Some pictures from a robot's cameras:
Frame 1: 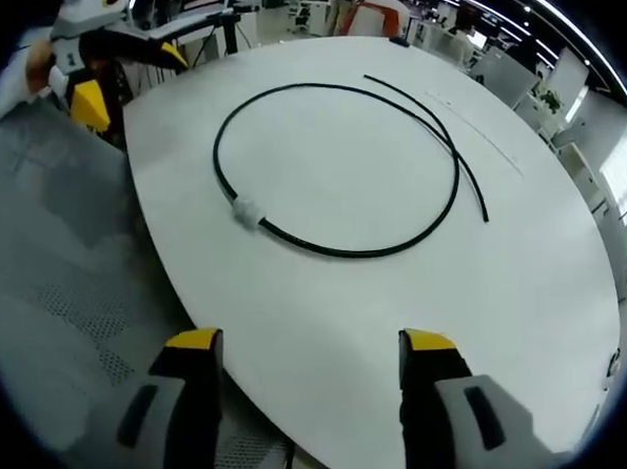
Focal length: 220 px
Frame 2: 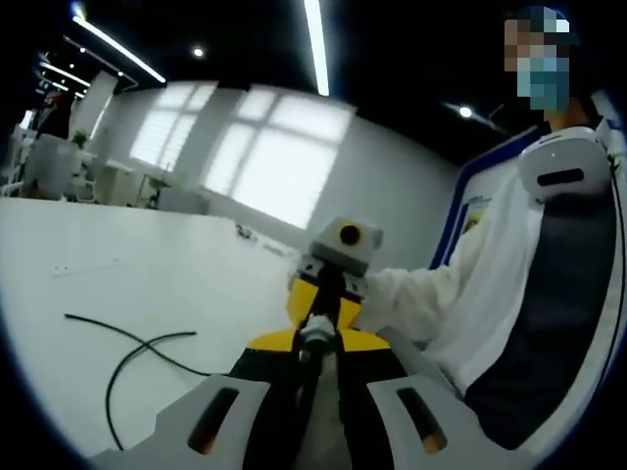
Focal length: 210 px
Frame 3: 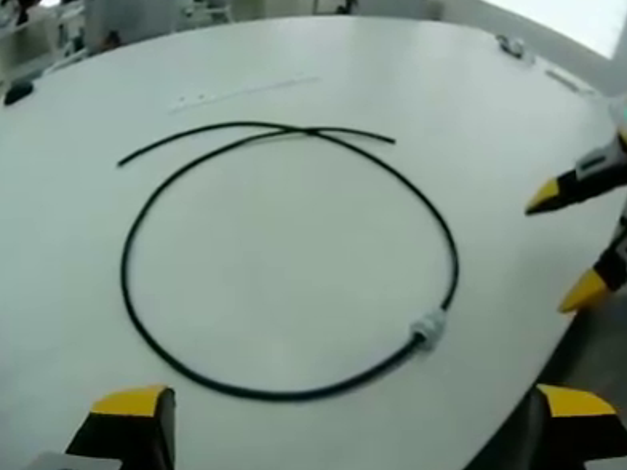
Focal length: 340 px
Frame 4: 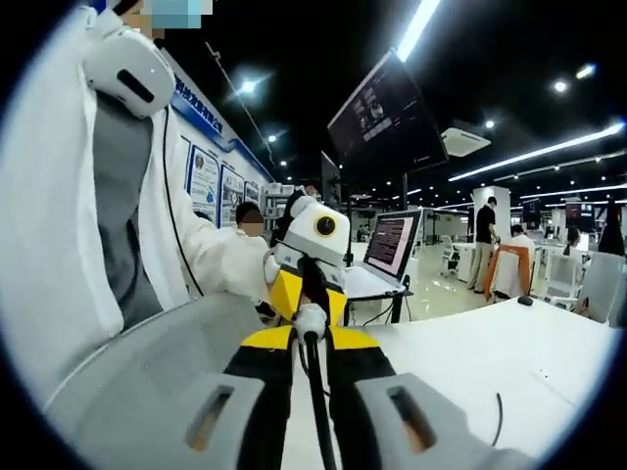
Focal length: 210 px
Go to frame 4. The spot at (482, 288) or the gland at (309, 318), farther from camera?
the spot at (482, 288)
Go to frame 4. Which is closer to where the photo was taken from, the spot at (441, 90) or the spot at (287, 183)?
the spot at (441, 90)
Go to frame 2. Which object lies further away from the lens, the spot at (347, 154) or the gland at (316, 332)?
the spot at (347, 154)
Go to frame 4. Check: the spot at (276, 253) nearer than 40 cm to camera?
yes
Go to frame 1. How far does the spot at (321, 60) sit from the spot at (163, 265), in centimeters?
53 cm
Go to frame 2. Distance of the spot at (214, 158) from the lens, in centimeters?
250 cm
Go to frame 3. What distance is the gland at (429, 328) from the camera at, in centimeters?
23 cm
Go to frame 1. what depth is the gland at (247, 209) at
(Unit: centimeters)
19 cm
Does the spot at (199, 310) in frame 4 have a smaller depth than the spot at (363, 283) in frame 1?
no
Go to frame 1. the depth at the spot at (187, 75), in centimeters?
37 cm
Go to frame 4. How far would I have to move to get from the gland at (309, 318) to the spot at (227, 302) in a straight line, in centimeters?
26 cm
